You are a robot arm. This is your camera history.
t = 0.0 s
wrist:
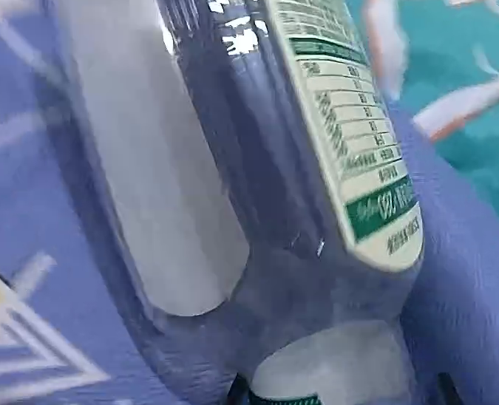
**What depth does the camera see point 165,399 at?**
12.2 cm

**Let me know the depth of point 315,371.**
9.7 cm

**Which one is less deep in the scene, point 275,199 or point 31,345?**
point 275,199

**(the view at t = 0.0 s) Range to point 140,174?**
10.2 cm

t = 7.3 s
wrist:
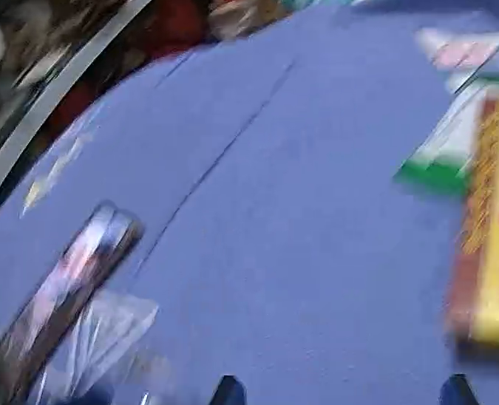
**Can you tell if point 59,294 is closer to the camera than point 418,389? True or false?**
false

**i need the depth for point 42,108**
109.9 cm

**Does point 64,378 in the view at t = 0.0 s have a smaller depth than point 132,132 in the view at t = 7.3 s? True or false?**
true

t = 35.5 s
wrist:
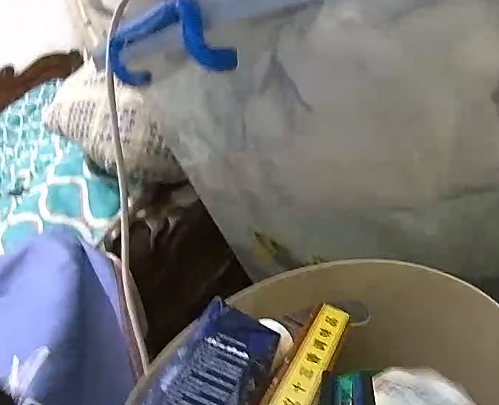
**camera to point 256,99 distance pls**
29.0 cm

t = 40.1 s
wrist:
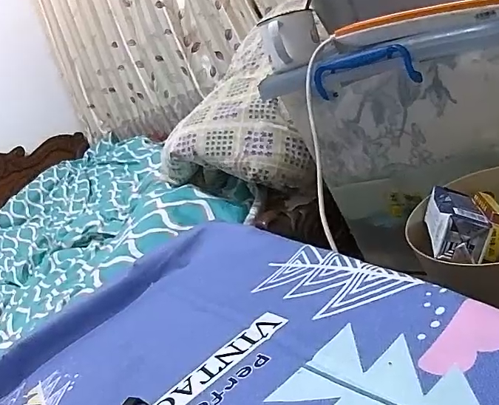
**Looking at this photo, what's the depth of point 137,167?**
198.9 cm

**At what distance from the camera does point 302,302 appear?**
40.0 cm

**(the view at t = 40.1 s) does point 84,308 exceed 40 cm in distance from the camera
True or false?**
true

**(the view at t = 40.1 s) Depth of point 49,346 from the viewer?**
63.9 cm

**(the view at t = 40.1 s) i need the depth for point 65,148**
248.3 cm

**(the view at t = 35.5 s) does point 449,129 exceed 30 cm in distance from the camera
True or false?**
false

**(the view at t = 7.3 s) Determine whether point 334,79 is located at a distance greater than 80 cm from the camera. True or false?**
false

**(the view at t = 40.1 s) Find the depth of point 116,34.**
202.4 cm

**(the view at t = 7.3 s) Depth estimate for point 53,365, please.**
29.9 cm

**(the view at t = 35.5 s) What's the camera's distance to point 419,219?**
25.4 cm

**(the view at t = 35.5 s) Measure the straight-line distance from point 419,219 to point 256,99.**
12.7 cm

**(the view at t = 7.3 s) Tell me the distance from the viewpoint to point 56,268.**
37.4 cm

